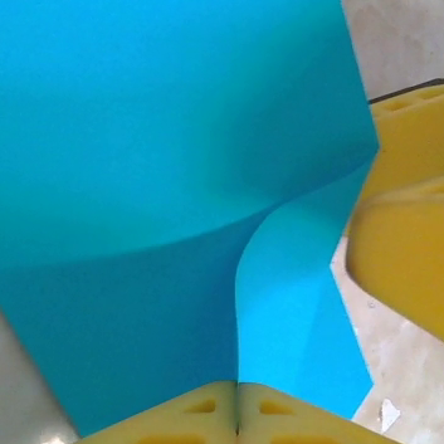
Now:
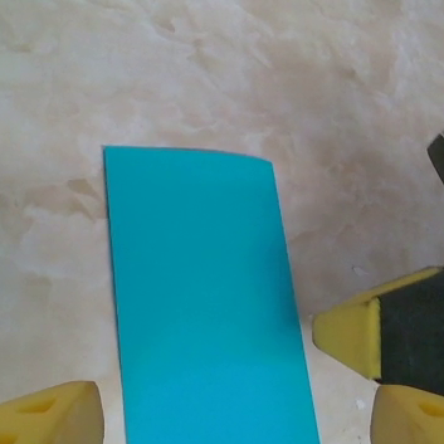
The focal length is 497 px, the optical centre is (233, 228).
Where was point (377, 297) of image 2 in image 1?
moved
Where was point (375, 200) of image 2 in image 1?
[372, 2]
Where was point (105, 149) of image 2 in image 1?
out of view
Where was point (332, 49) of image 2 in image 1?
out of view
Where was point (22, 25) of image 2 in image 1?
out of view
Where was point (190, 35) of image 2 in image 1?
out of view
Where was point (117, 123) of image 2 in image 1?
out of view
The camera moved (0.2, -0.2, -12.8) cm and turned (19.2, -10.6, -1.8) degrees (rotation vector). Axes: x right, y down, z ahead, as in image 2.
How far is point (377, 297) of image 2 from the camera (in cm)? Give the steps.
Match in image 1: it moved, so can't triangulate
Depth ≈ 20.3 cm
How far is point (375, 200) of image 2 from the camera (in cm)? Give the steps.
Match in image 1: (372, 2)
Lens distortion: small
Corrected for the turn = (372, 2) rotated by (-19.2, 10.6, 1.8) degrees = (465, 180)
Disparity in x = 465 - 375 = 90 px
Pixels from centre = 465 - 233 = 232 px
Depth = (focal length * move right - pixels from centre * move ahead) / disparity = (497 * 0.2 - 232 * (-12.8)) / 90 = (99.4 - (-2969.6)) / 90 = 3069 / 90 = 34.1 cm
